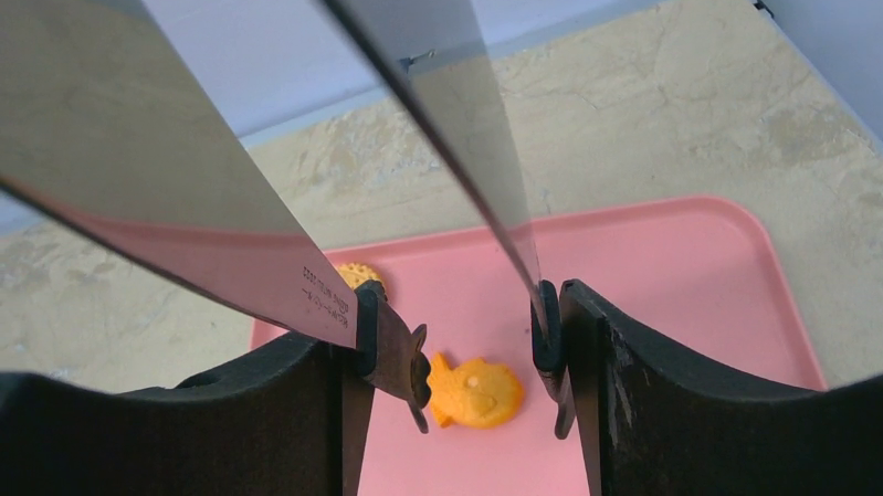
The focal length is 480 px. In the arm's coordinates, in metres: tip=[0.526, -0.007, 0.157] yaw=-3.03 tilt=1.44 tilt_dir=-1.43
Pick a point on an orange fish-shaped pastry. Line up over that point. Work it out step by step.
Orange fish-shaped pastry: pixel (475, 391)
Where the gripper would land: (522, 383)
Gap right in the image: about -0.025 m
Gap up in the image: about -0.004 m
Image right, in the arm's axes = (cos(yaw), sin(yaw)) = (cos(-3.03), sin(-3.03)) = (-0.994, -0.111)
Image up, in the arm's axes = (-sin(yaw), cos(yaw)) = (0.111, -0.994)
Move = gap right * image right + gap up * image up = -0.025 * (-0.994, -0.111) + (-0.004) * (0.111, -0.994) = (0.024, 0.007) m
Goal = tip + move = (0.526, -0.007) + (0.024, 0.007) = (0.550, 0.000) m
Length of the move = sqrt(0.024^2 + 0.007^2) = 0.025 m
Already lined up (within 0.02 m)? 0.025 >= 0.02, so no
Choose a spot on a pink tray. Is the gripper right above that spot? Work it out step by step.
Pink tray: pixel (686, 265)
Where the gripper would land: (522, 383)
Gap right in the image: about 0.095 m
Gap up in the image: about 0.061 m
Image right, in the arm's axes = (cos(yaw), sin(yaw)) = (cos(-3.03), sin(-3.03)) = (-0.994, -0.111)
Image up, in the arm's axes = (-sin(yaw), cos(yaw)) = (0.111, -0.994)
Move = gap right * image right + gap up * image up = 0.095 * (-0.994, -0.111) + 0.061 * (0.111, -0.994) = (-0.088, -0.071) m
Goal = tip + move = (0.526, -0.007) + (-0.088, -0.071) = (0.438, -0.078) m
Length of the move = sqrt((-0.088)^2 + (-0.071)^2) = 0.113 m
Lined up (within 0.02 m)? 0.113 >= 0.02, so no
